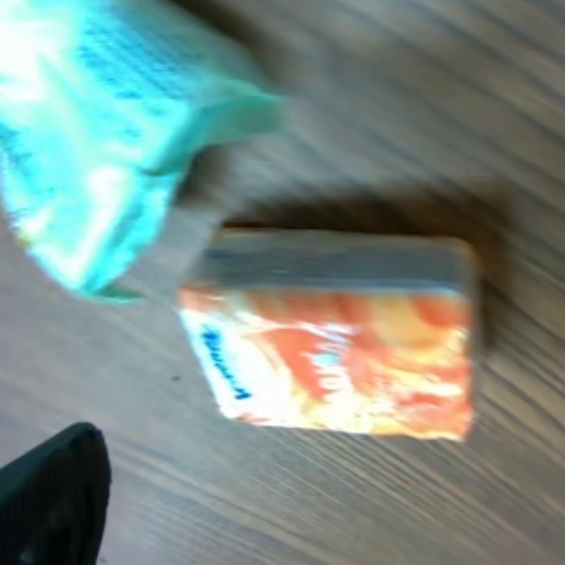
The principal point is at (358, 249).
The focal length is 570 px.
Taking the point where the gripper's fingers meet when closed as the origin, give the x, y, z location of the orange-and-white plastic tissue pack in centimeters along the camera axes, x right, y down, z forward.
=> (-0.6, -1.9, 4.1)
